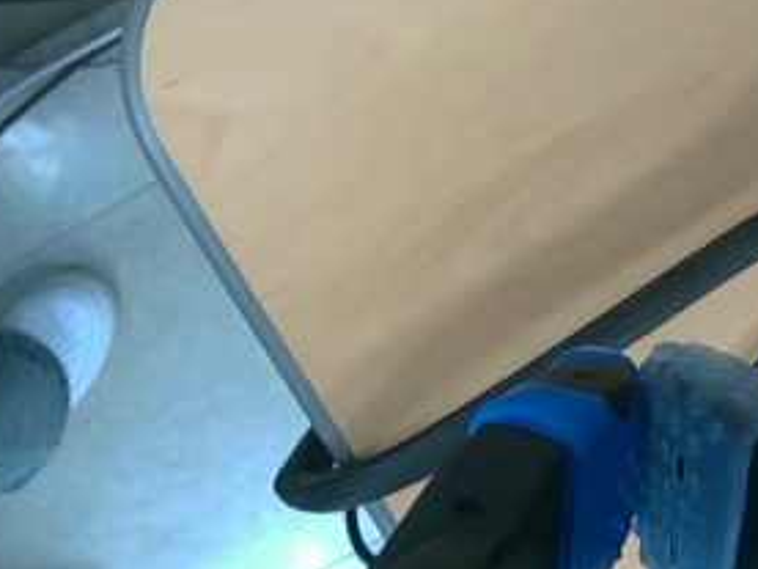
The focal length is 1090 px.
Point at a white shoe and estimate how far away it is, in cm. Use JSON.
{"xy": [70, 309], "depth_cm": 103.6}
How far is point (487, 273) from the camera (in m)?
0.373
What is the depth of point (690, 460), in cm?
12.0
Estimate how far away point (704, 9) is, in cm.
35.3
